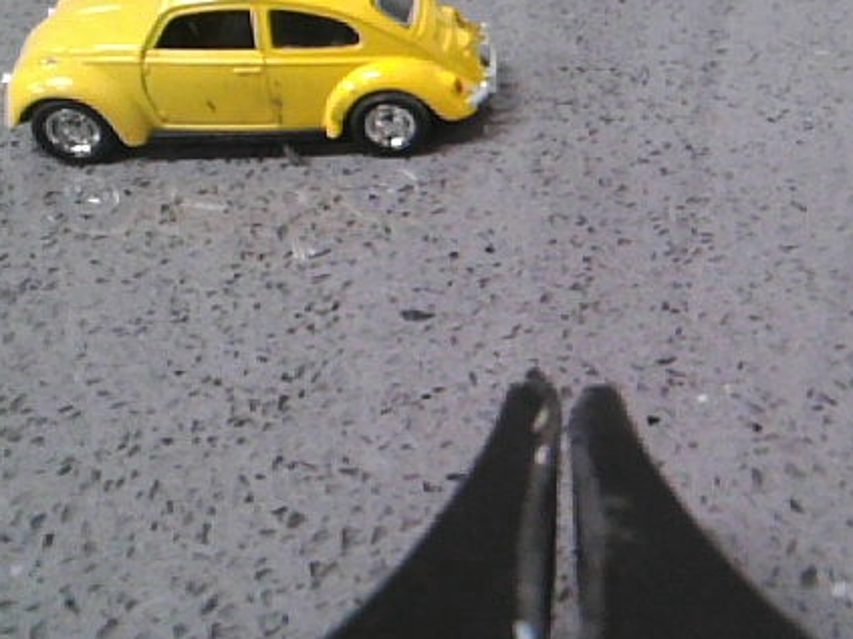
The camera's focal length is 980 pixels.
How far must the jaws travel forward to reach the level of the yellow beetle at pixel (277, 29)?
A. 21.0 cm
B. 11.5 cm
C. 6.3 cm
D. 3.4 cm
B
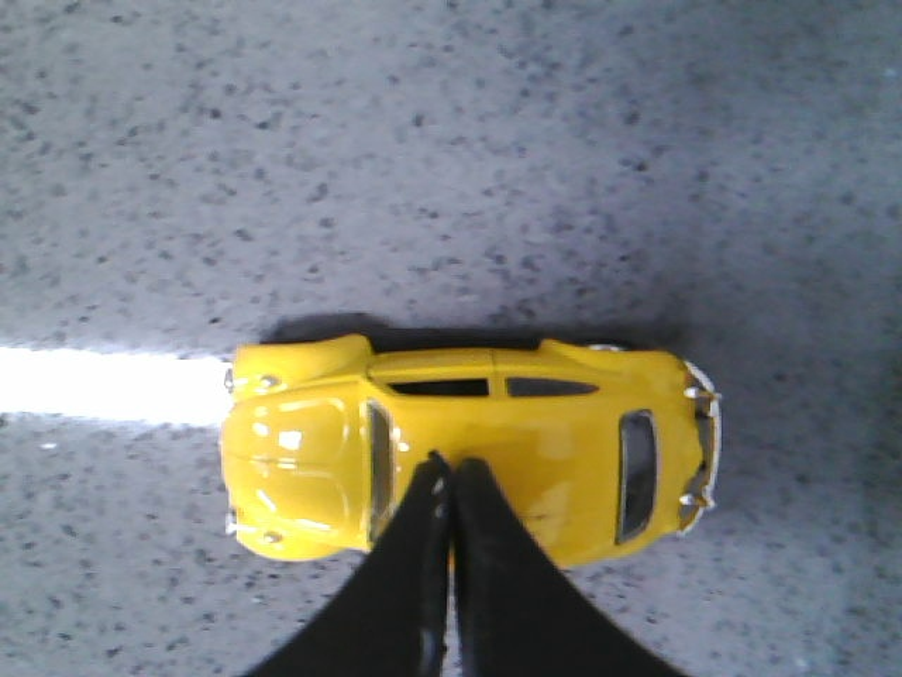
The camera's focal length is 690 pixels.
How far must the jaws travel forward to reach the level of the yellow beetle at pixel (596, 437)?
1.8 cm
